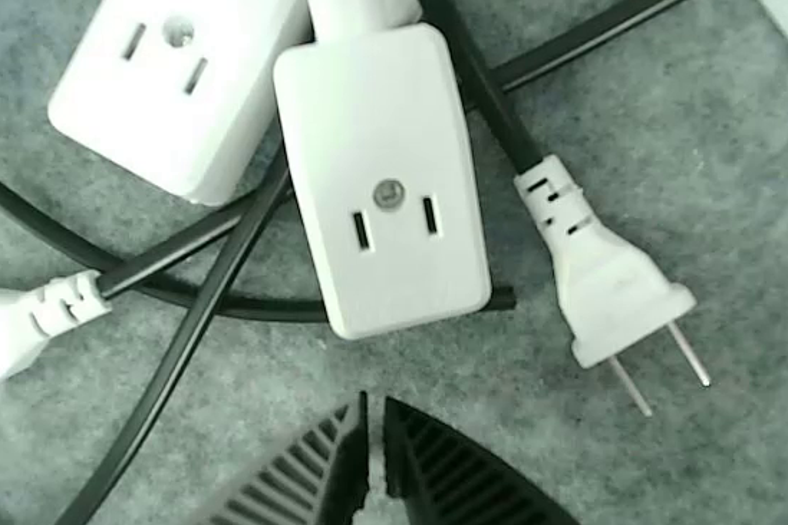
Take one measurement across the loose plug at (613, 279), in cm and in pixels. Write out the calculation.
Real span ≈ 1.9 cm
Edges: (568, 325), (642, 252)
Span in the image = √((642 - 568)² + (325 - 252)²) = 104 px
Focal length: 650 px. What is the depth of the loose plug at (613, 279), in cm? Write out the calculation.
Distance from the camera = focal length × real span / span in the image = 650 × 1.9 / 104 = 11.9 cm
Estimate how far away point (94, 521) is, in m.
0.15
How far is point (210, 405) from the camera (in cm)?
14.3
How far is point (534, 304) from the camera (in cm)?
13.4
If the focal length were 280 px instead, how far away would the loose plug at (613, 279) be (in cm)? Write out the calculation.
Distance from the camera = focal length × real span / span in the image = 280 × 1.9 / 104 = 5.1 cm
